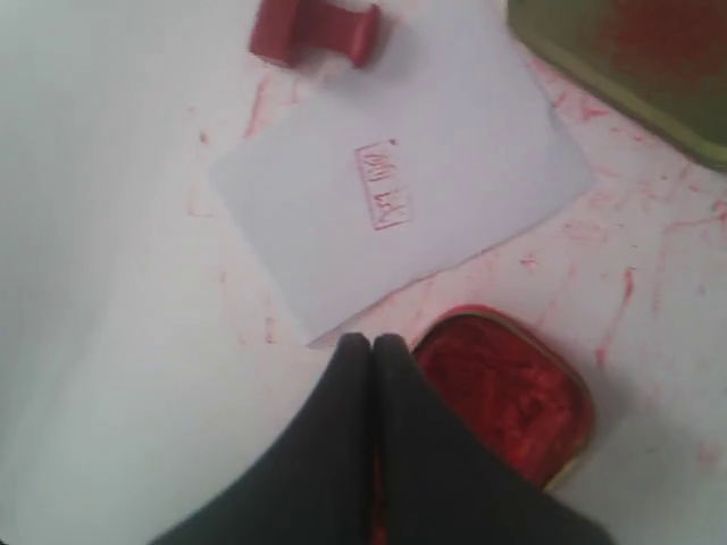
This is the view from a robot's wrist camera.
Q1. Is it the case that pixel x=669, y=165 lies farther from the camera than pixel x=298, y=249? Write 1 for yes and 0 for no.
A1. 0

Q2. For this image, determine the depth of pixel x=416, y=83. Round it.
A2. 10 inches.

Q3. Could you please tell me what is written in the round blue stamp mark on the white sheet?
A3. The mark on the sheet is actually a red rectangle, not a round blue one.

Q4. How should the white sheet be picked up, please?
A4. Gently by an edge, avoiding the marked area

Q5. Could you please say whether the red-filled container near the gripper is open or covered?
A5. Open

